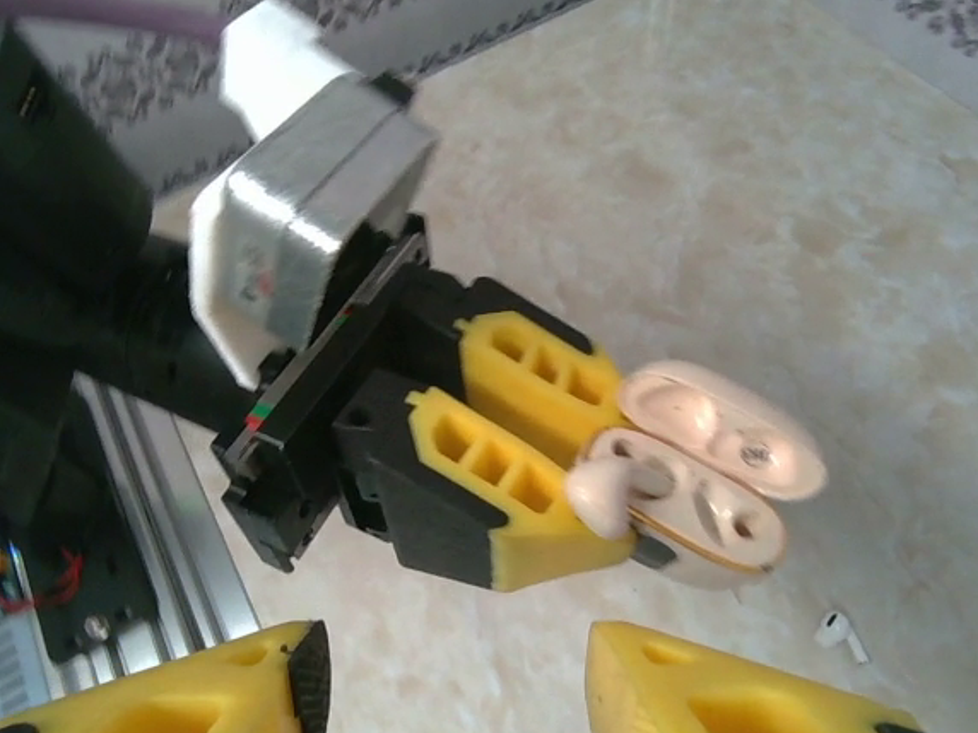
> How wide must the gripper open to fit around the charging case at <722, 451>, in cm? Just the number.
4.8
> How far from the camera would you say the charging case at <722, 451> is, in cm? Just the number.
17.1
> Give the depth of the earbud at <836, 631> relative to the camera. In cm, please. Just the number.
39.0
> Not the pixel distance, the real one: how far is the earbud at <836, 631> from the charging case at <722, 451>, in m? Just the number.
0.295
